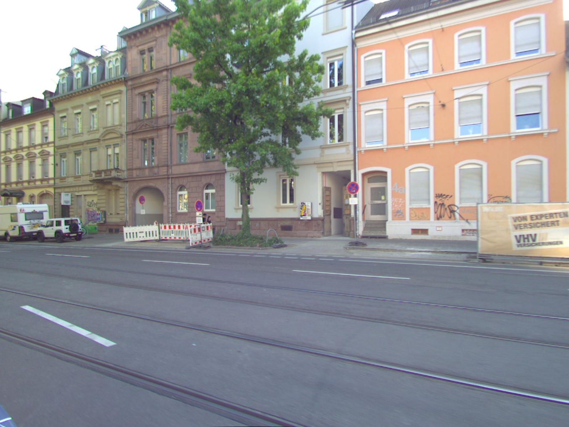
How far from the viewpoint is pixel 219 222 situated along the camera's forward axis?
24668 mm

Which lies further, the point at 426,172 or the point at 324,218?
the point at 324,218

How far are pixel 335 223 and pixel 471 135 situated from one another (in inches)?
361

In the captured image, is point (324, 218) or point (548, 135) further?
point (324, 218)

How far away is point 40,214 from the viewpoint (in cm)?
2630

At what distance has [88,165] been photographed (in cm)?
3112

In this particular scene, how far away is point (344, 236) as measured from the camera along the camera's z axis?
21.5 m

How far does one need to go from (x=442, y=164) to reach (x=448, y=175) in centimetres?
61

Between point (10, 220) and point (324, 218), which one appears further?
point (10, 220)

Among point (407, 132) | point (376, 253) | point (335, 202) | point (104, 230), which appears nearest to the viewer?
point (376, 253)

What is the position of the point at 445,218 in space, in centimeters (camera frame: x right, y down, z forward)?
(809, 25, 1862)

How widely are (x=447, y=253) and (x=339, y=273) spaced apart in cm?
730

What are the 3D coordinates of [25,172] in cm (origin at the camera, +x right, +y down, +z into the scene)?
(-2782, -424, 3603)

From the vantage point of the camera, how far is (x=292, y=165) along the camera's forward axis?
61.9 feet

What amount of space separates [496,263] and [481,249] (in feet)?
10.5

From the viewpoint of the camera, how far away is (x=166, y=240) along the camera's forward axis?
22.2 meters

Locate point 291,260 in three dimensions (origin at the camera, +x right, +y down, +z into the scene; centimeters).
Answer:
(23, 164, 1288)

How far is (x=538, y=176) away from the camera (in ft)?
56.4

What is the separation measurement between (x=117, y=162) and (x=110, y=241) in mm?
10386

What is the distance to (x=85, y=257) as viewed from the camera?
47.6 ft

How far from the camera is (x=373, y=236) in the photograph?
1974 centimetres

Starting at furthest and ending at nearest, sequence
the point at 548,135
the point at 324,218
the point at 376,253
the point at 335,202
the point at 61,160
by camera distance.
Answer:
the point at 61,160
the point at 335,202
the point at 324,218
the point at 548,135
the point at 376,253

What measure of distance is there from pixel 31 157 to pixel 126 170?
586 inches
